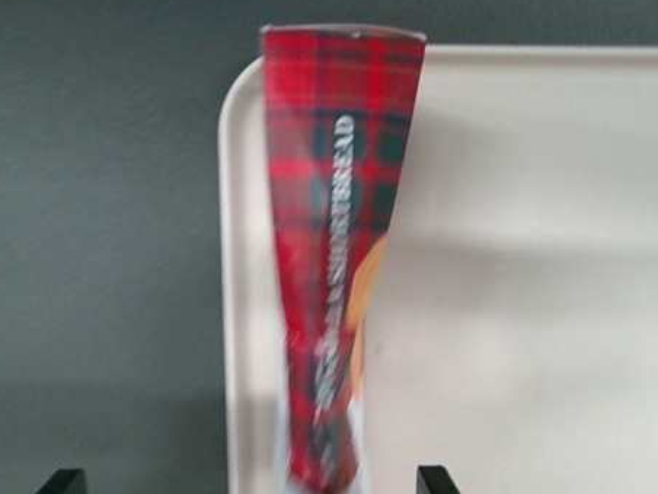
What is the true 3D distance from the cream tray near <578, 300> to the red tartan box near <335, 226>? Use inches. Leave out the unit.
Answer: 6.5
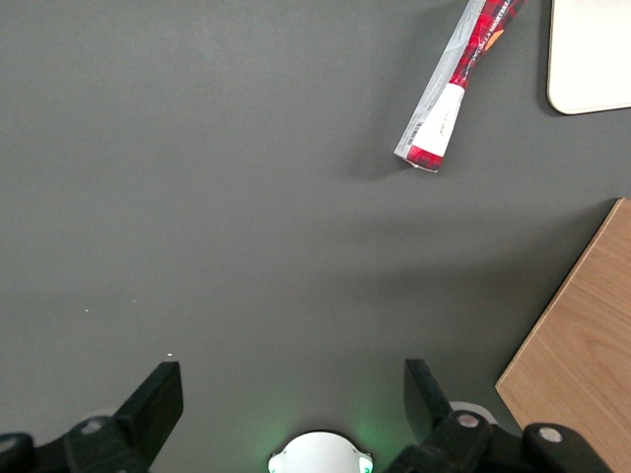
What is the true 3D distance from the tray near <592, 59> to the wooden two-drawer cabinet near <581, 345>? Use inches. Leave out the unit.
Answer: 14.5
